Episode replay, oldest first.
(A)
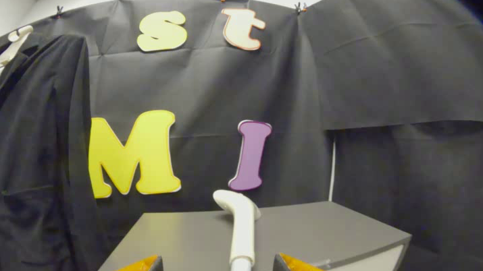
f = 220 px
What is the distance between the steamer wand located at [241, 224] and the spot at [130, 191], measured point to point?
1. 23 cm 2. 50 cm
2

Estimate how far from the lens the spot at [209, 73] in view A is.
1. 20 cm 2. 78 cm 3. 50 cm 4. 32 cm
2

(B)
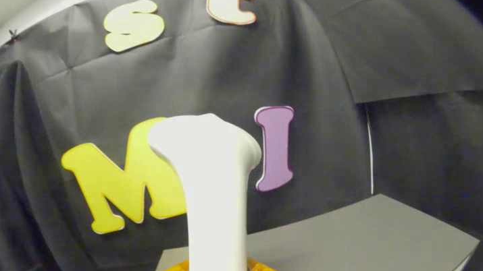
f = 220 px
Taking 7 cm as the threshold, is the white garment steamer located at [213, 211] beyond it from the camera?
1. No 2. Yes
2

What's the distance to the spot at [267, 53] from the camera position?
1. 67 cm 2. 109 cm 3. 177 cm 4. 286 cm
1

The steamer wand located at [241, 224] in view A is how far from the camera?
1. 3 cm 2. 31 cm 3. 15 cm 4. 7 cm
2

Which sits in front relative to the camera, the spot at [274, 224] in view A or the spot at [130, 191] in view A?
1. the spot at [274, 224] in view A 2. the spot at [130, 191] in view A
1

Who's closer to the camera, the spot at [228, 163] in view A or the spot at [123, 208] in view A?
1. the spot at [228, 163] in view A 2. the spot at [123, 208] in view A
2

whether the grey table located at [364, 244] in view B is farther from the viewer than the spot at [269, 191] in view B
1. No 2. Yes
1

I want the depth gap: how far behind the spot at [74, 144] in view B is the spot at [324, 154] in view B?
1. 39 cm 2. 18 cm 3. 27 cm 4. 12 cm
3

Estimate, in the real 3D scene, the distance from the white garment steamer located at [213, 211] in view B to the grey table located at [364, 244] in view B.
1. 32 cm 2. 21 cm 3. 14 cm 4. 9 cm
1

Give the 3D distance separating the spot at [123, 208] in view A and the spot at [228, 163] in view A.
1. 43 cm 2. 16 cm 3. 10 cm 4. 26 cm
1

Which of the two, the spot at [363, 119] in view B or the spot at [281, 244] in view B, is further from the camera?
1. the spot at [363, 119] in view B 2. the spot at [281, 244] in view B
1

